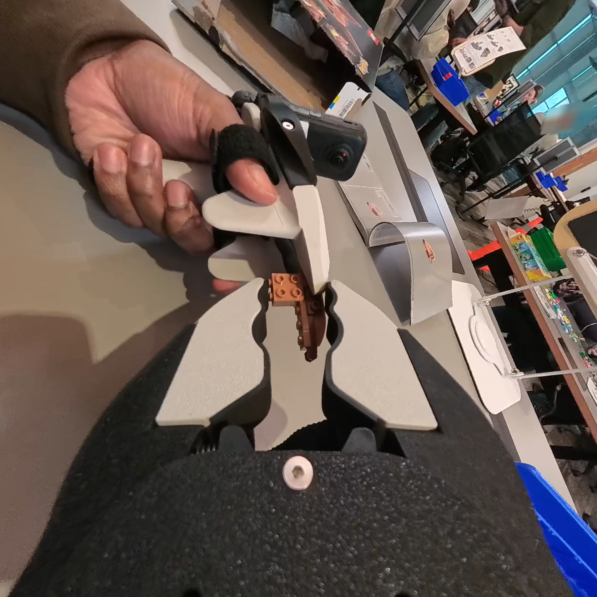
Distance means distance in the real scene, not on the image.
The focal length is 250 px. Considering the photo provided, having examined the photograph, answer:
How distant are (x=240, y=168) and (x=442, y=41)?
2.551 metres

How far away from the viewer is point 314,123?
0.193m

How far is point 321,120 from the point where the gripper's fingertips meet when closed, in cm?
14.3

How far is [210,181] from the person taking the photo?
0.160m

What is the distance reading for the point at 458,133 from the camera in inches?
147.03

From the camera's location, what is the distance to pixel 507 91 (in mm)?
4049

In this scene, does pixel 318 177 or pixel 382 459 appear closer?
pixel 382 459

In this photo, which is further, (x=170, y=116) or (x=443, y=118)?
(x=443, y=118)

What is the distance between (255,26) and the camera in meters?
0.399

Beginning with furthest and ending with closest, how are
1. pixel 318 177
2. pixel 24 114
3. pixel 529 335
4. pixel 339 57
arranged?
pixel 529 335
pixel 339 57
pixel 318 177
pixel 24 114

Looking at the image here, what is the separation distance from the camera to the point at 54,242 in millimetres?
160

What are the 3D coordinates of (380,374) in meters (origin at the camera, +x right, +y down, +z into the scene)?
(0.025, 0.023, 0.076)

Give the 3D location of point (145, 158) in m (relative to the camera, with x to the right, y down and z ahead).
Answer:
(-0.080, -0.074, 0.132)

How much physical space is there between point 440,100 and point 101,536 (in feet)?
8.359

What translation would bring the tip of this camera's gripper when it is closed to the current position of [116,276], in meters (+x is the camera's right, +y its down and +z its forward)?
(-0.124, -0.006, 0.028)

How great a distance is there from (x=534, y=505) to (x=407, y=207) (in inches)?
17.57

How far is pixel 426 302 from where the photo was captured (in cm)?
34.6

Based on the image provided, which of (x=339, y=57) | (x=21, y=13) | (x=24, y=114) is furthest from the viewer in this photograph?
(x=339, y=57)

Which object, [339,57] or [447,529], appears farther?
[339,57]

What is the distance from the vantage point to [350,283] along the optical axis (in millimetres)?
311

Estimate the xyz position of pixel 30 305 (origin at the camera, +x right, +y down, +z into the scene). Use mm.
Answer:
(-153, 4, 144)

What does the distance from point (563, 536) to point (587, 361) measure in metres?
1.861

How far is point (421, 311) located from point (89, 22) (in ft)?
1.259

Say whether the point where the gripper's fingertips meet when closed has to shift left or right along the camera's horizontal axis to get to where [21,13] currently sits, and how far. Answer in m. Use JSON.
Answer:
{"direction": "left", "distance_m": 0.138}

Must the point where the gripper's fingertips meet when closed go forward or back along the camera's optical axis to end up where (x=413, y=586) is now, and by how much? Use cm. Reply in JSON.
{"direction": "back", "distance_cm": 10.7}

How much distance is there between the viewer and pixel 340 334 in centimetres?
9.1

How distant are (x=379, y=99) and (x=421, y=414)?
784mm
